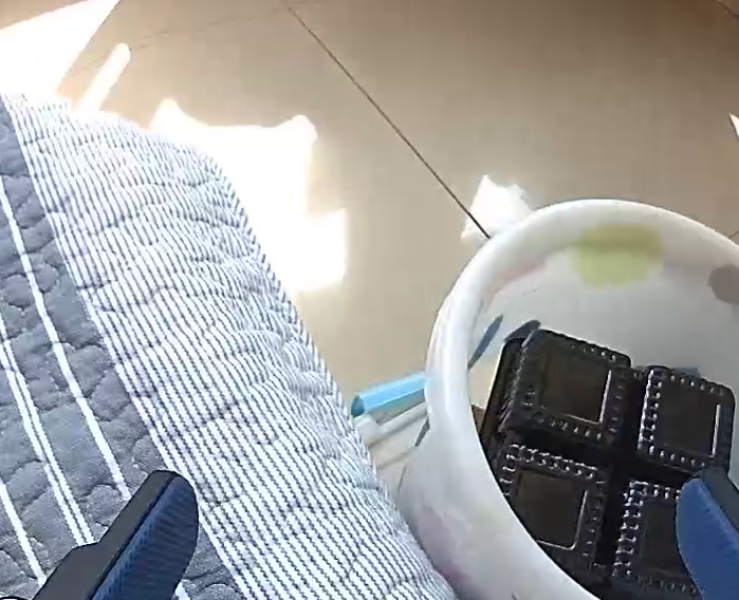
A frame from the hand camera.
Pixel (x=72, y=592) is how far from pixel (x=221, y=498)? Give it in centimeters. I'd say 13.7 cm.
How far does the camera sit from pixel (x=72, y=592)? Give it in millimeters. 73 mm or so.
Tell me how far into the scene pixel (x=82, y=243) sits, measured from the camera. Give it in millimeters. That's 255 mm.
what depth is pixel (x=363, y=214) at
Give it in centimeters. 62.6 cm, roughly.
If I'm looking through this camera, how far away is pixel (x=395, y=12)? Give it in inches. 33.4 in from the camera.
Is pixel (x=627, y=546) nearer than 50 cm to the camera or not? Yep.
